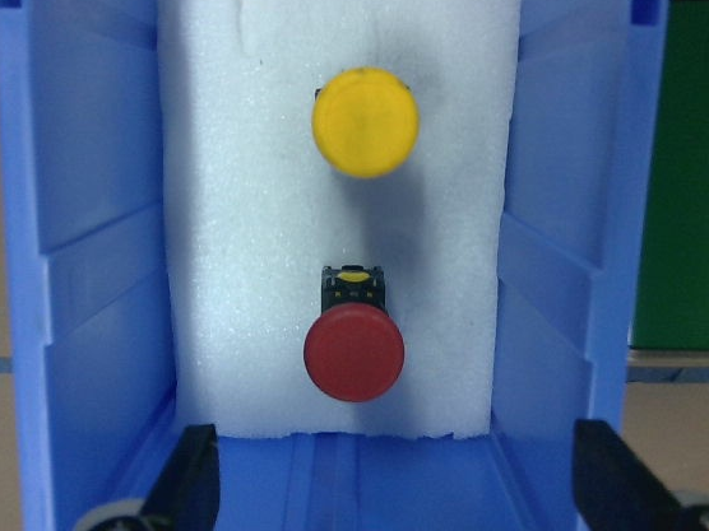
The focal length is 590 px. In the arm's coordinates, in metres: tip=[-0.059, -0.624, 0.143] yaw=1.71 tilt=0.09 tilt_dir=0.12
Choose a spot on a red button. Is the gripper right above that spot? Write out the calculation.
Red button: pixel (355, 345)
Where the gripper would land: (377, 344)
Gap right in the image ~ -0.008 m
Gap up in the image ~ -0.001 m
Image right, in the arm's axes = (cos(yaw), sin(yaw)) = (cos(1.71), sin(1.71)) = (-0.139, 0.990)
Image up, in the arm's axes = (-sin(yaw), cos(yaw)) = (-0.990, -0.139)
Move = gap right * image right + gap up * image up = -0.008 * (-0.139, 0.990) + (-0.001) * (-0.990, -0.139) = (0.002, -0.008) m
Goal = tip + move = (-0.059, -0.624) + (0.002, -0.008) = (-0.057, -0.632) m
Distance to move = sqrt(0.002**2 + (-0.008)**2) = 0.008 m
Lined up (within 0.02 m)? 0.008 < 0.02, so yes
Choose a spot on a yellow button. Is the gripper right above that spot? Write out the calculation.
Yellow button: pixel (365, 111)
Where the gripper would land: (377, 344)
Gap right in the image ~ -0.005 m
Gap up in the image ~ 0.088 m
Image right, in the arm's axes = (cos(yaw), sin(yaw)) = (cos(1.71), sin(1.71)) = (-0.139, 0.990)
Image up, in the arm's axes = (-sin(yaw), cos(yaw)) = (-0.990, -0.139)
Move = gap right * image right + gap up * image up = -0.005 * (-0.139, 0.990) + 0.088 * (-0.990, -0.139) = (-0.086, -0.017) m
Goal = tip + move = (-0.059, -0.624) + (-0.086, -0.017) = (-0.145, -0.641) m
Distance to move = sqrt((-0.086)**2 + (-0.017)**2) = 0.088 m
Lined up (within 0.02 m)? 0.088 >= 0.02, so no
